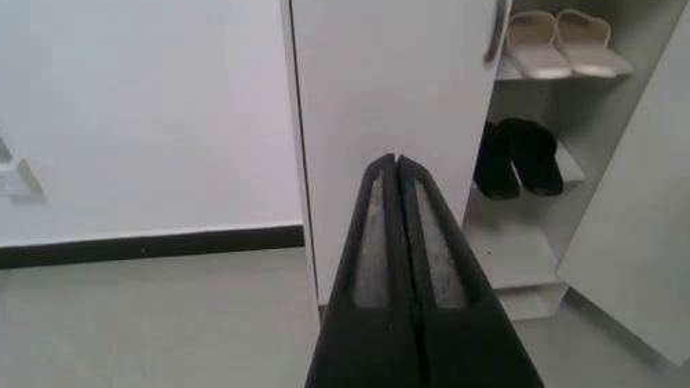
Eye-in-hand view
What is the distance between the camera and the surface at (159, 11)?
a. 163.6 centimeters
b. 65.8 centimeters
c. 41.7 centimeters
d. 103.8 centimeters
b. 65.8 centimeters
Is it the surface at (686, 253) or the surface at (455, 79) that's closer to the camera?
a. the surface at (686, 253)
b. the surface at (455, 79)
b. the surface at (455, 79)
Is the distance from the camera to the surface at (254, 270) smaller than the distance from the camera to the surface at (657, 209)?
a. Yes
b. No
b. No
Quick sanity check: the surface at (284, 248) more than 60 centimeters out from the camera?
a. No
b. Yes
b. Yes
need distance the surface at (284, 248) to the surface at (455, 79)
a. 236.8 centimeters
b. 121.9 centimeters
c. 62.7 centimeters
c. 62.7 centimeters
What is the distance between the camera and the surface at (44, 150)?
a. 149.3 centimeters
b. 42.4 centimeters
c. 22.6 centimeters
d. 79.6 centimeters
d. 79.6 centimeters
